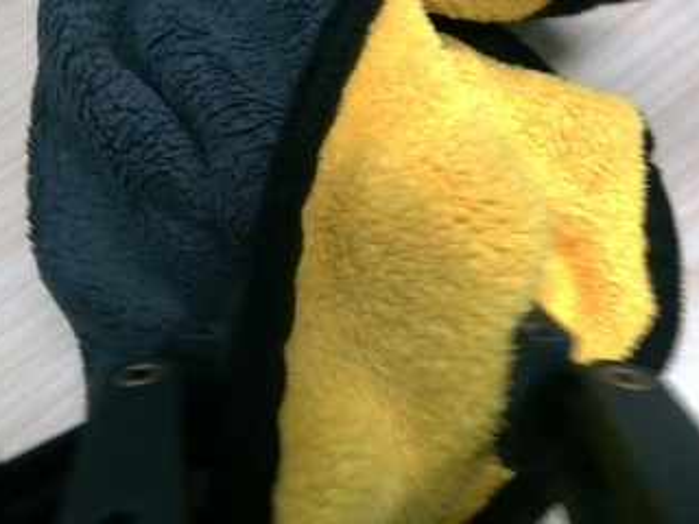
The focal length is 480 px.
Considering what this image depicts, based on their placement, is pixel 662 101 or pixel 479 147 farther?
pixel 662 101

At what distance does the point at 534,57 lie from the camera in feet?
0.461

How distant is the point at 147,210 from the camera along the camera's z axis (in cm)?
9.8

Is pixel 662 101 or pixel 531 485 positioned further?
pixel 662 101

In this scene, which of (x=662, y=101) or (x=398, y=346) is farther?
(x=662, y=101)

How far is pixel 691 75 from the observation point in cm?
14.0

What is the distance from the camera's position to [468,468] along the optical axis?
0.245ft

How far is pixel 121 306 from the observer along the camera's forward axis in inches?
3.74

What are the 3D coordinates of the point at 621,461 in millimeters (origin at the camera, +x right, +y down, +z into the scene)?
(30, 22, 55)

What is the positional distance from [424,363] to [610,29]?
134mm

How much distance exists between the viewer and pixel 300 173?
2.88 inches

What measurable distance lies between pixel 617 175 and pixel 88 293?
0.362 ft

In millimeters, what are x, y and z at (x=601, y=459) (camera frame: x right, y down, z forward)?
(30, 24, 60)

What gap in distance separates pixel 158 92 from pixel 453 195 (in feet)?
0.223

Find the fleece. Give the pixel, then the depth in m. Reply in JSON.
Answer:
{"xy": [416, 252], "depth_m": 0.070}

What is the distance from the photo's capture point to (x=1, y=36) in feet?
0.581

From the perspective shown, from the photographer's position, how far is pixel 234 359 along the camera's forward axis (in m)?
0.071

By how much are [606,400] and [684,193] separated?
0.289 feet
